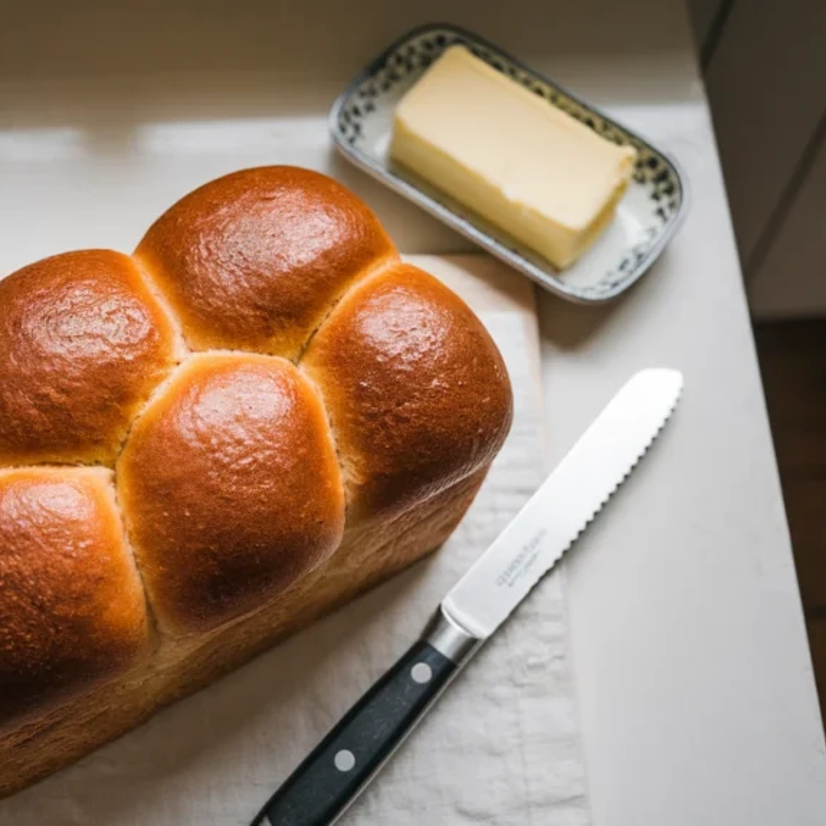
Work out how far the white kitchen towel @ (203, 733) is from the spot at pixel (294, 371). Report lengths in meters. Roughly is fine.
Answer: Straight line: 0.15 meters.
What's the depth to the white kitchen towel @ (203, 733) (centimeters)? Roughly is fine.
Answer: It's roughly 61 centimeters from the lens.
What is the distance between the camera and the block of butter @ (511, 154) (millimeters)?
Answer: About 653 millimeters from the camera.
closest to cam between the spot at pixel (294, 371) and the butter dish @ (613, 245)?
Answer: The spot at pixel (294, 371) is in front.
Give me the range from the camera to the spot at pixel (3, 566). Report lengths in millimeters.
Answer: It's 519 millimeters away.
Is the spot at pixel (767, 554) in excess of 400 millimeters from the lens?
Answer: yes
